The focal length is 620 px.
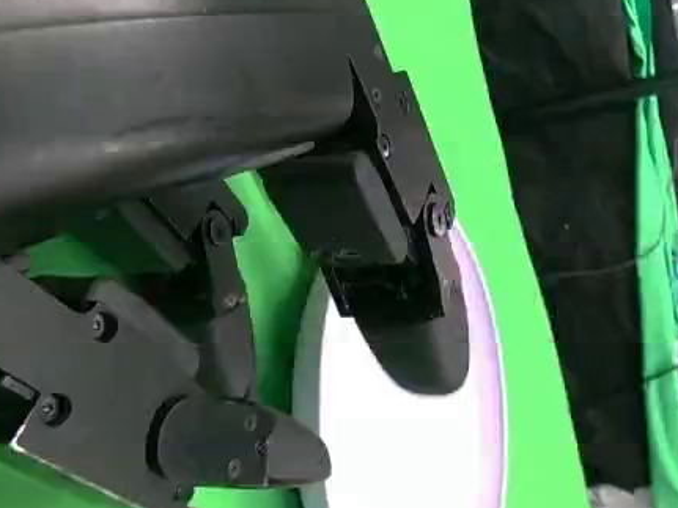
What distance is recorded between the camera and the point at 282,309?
0.725ft

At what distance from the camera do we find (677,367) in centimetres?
85.8

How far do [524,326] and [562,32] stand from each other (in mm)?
466

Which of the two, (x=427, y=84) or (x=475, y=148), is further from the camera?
(x=475, y=148)

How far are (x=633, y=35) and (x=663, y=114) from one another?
0.881ft

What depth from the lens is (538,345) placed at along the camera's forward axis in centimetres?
52.8

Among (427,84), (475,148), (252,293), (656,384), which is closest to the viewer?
(252,293)

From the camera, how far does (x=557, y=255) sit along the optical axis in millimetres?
876

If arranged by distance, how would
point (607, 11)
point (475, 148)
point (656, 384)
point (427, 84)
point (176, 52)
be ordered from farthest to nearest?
point (656, 384) > point (607, 11) > point (475, 148) > point (427, 84) > point (176, 52)

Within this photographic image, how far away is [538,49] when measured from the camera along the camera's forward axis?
0.804 m

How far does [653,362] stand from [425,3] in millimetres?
681

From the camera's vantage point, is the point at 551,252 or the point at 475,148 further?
the point at 551,252

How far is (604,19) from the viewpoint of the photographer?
0.761 meters

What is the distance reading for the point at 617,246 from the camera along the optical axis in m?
0.834

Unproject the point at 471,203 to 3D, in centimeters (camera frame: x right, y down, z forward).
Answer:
(9.1, -3.4, 42.6)

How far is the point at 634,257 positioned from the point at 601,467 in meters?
0.357

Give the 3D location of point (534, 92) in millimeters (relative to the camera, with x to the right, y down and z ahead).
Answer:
(258, -215, 824)

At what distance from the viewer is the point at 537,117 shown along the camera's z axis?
2.704 feet

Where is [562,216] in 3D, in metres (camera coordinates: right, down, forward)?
(0.311, -0.053, 0.856)

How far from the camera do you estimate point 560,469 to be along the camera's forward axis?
0.530 meters

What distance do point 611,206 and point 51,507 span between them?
0.818 m

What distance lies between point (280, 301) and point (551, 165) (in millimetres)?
708
